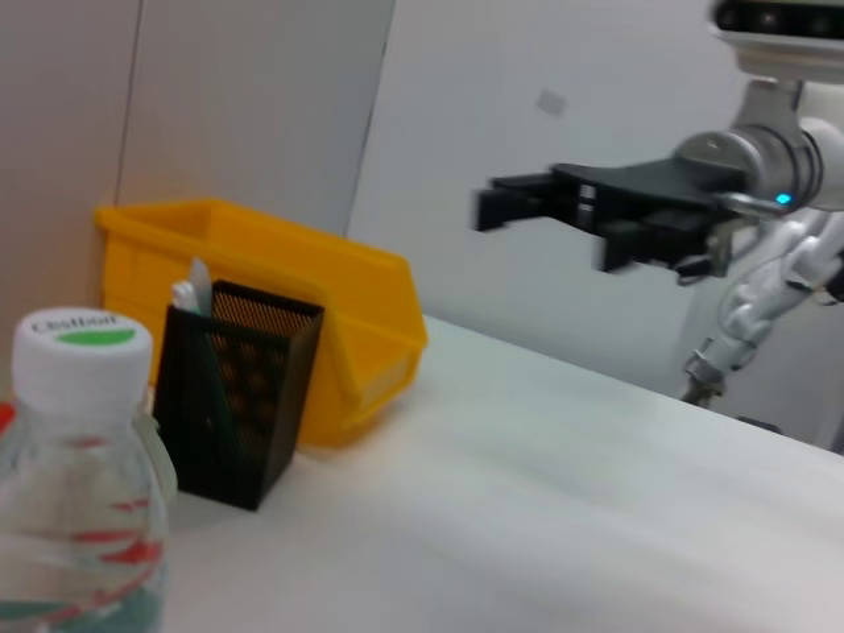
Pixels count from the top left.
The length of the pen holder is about 12.9 cm.
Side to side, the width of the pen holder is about 8.9 cm.
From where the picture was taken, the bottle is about 19.9 cm away.
